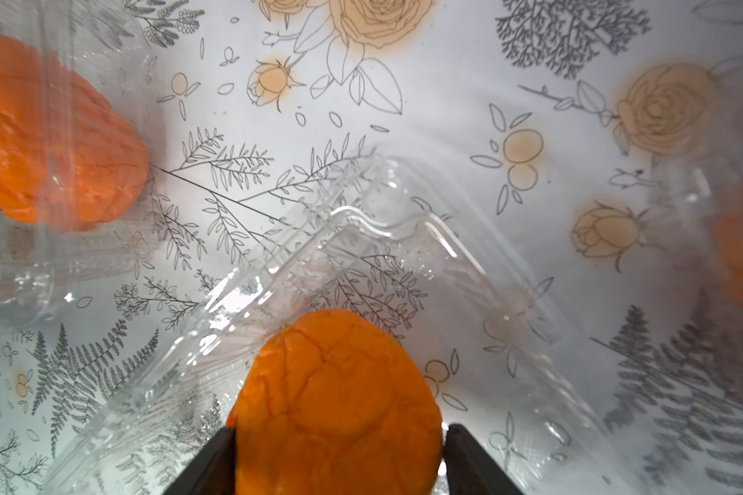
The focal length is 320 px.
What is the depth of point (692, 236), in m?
0.10
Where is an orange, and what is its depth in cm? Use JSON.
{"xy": [334, 417], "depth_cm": 8.3}
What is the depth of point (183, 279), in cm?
15.5
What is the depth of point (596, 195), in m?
0.11
